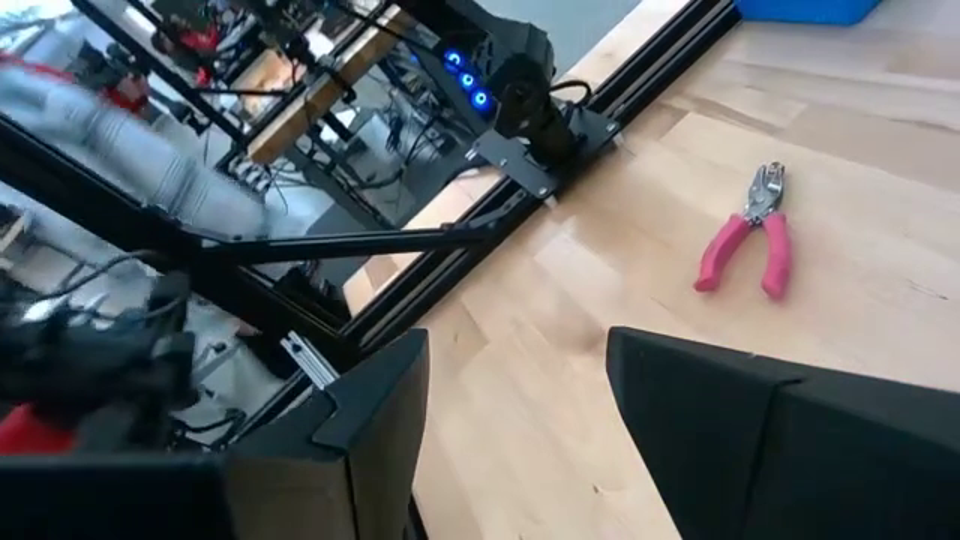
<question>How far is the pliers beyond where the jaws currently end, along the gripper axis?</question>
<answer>Roughly 29.2 cm.</answer>
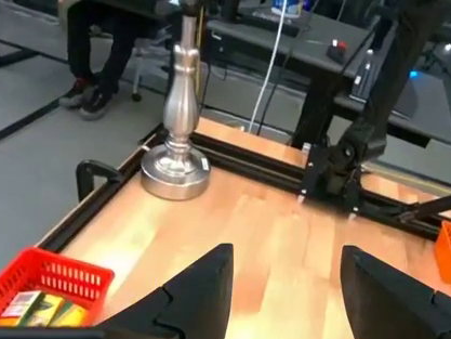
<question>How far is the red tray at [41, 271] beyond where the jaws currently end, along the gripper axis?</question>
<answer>Roughly 27.6 cm.</answer>
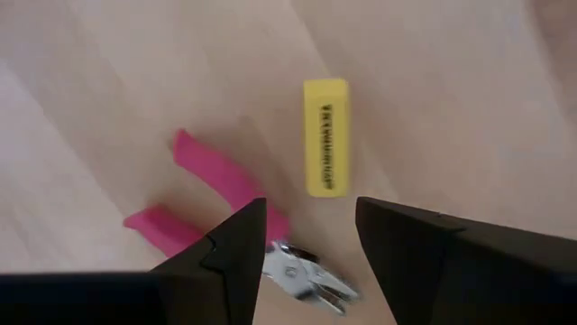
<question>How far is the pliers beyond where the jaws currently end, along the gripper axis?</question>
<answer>Roughly 3.1 cm.</answer>
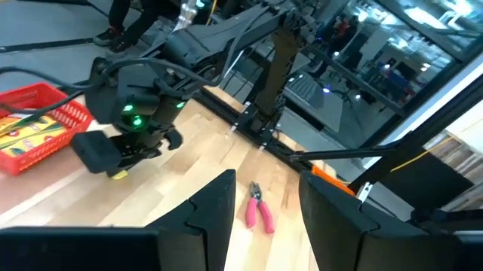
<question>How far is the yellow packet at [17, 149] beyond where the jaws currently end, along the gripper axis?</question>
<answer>Roughly 23.7 cm.</answer>
